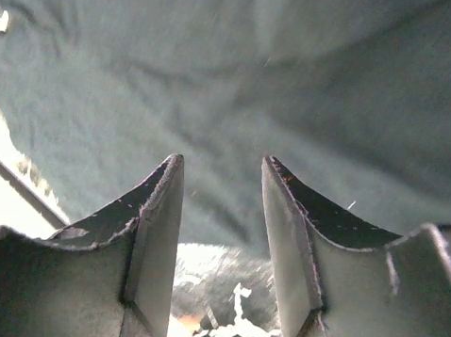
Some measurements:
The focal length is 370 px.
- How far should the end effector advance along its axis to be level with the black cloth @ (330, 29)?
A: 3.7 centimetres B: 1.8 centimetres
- A
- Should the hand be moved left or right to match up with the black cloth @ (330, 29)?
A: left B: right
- B
